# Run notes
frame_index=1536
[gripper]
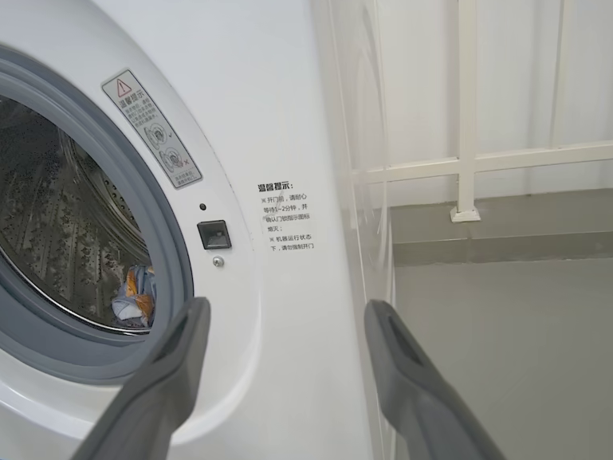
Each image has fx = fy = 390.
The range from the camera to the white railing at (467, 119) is 775 mm.
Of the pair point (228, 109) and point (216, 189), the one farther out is point (216, 189).
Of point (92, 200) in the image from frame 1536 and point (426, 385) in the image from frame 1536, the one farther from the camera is point (92, 200) in the image from frame 1536.
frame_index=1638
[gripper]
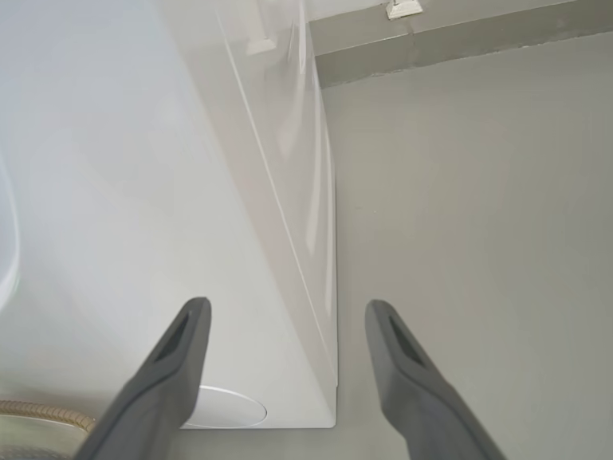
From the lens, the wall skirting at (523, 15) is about 626 mm away.
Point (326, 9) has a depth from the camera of 726 mm.
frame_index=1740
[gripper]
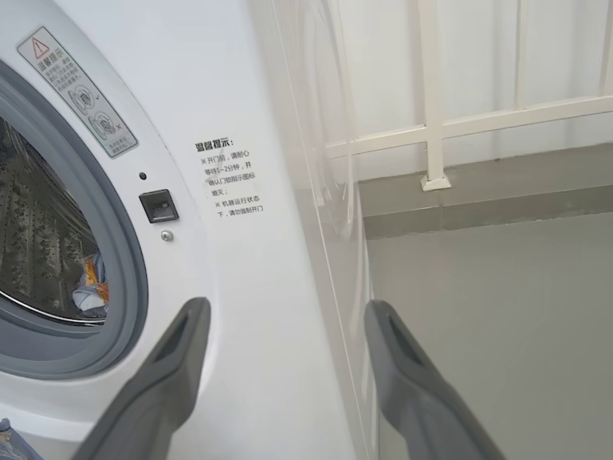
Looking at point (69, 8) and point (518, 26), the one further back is point (518, 26).
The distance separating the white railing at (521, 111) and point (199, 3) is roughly 782 mm.
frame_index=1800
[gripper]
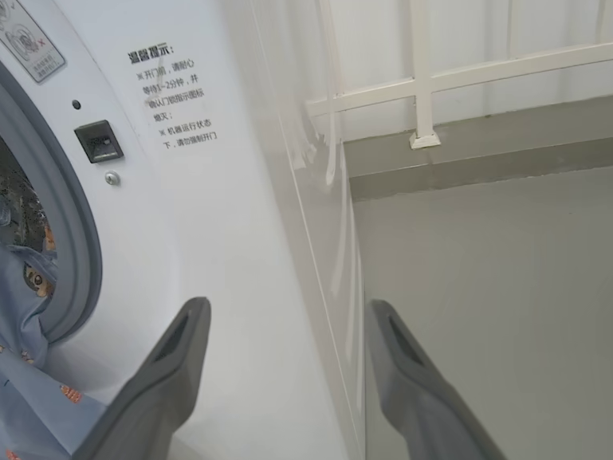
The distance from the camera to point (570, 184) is 744 mm.
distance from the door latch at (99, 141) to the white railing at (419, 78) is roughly 691 mm
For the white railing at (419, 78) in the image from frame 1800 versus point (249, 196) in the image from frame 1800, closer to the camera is point (249, 196) in the image from frame 1800.
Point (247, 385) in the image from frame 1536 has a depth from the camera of 286 mm.
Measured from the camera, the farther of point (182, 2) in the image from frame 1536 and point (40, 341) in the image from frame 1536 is point (40, 341) in the image from frame 1536.
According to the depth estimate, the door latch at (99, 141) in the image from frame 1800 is 193 mm from the camera.
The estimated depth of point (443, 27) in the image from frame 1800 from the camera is 721 mm.
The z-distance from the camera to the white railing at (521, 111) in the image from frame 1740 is 780 mm.
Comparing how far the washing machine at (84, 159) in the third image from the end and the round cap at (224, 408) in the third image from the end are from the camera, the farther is the round cap.
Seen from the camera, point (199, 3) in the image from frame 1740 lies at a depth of 157 mm.
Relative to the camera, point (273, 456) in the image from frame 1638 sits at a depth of 339 mm.
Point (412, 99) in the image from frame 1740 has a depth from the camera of 790 mm.
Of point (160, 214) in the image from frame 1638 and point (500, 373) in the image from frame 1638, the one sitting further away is point (500, 373) in the image from frame 1638.
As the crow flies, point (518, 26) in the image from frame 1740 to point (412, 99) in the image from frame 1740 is 207 mm.
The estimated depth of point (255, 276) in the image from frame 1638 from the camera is 174 mm.
